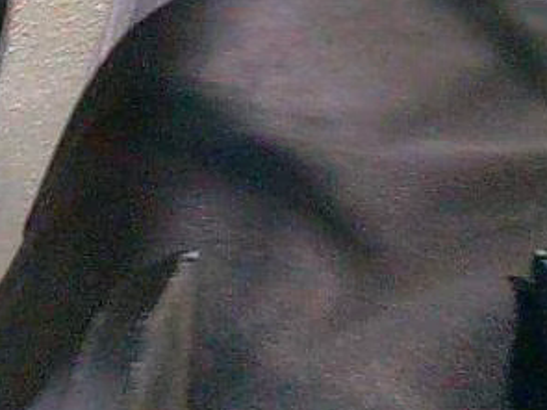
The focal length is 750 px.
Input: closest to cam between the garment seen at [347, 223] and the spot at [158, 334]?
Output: Pretty sure it's the spot at [158, 334].
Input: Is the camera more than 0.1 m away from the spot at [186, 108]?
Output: Yes
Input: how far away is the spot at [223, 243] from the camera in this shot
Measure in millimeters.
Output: I'd estimate 121 mm.
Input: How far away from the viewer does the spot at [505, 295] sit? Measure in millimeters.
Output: About 115 mm.
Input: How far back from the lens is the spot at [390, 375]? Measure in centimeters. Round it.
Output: Roughly 11 cm from the viewpoint.
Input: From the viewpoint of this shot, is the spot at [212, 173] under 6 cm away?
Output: No
